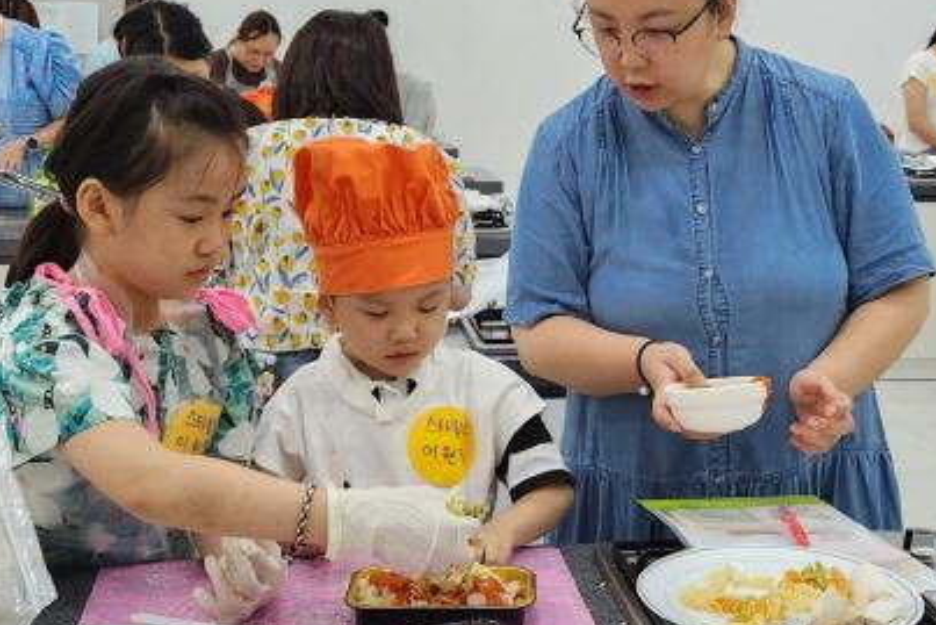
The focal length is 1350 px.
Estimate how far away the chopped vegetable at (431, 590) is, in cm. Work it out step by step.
Endpoints: (348, 586), (534, 586)
Physical span ~ 18.2 cm
Span in the image = 534 - 348 = 186 px
Depth = focal length * physical span / span in the image = 1350 * 18.2 / 186 = 132.1 cm
